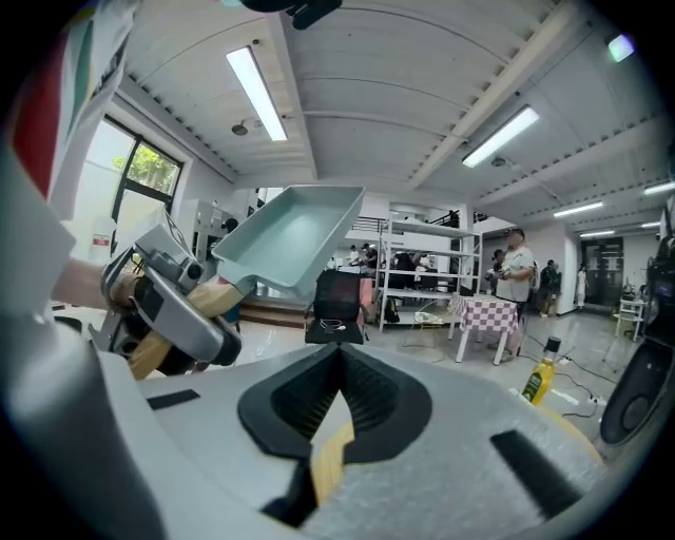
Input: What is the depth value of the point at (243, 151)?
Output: Around 225 centimeters
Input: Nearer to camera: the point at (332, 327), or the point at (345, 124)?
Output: The point at (332, 327)
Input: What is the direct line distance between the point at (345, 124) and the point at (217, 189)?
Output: Around 274 centimeters
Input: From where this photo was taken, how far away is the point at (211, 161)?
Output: Around 216 centimeters
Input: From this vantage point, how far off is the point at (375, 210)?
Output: Around 708 centimeters
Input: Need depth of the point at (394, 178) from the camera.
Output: Around 303 centimeters
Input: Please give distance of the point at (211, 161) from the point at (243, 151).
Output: Around 66 centimeters
